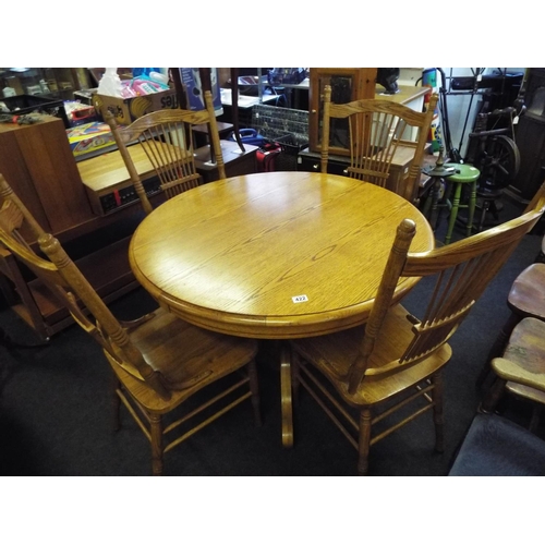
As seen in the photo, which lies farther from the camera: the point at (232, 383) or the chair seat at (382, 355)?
point at (232, 383)
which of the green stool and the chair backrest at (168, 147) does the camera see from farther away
green stool
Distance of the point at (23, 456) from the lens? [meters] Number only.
1.86
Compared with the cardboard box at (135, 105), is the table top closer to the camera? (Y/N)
Y
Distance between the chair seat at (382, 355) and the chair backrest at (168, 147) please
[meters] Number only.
1.27
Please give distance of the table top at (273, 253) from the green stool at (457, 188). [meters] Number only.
1.58
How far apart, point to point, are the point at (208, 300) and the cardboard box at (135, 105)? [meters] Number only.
1.43
